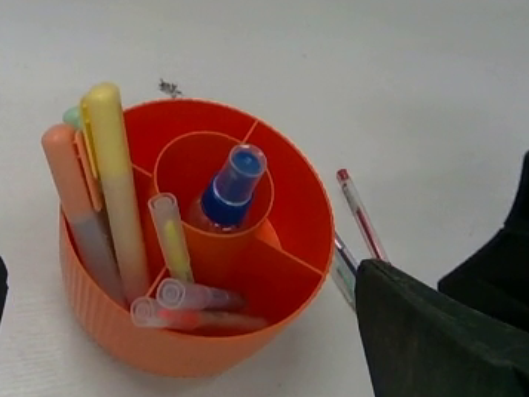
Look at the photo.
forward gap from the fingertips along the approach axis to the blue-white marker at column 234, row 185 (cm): 8.4
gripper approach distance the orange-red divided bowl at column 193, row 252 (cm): 7.6
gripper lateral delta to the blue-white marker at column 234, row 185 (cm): 2.1 to the right
